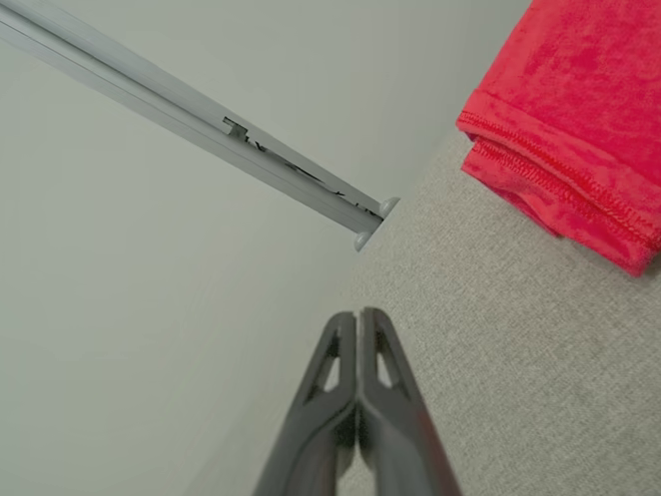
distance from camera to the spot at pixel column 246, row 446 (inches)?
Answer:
~18.6 inches
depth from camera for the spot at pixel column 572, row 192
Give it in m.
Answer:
~0.188 meters
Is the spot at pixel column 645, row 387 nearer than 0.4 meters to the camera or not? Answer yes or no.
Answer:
yes
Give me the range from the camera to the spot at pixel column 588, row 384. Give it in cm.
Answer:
~17.6 centimeters
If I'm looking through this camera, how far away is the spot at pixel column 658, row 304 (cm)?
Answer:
~17.0 centimeters
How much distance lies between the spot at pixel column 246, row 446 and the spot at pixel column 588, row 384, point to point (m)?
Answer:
~0.373 meters
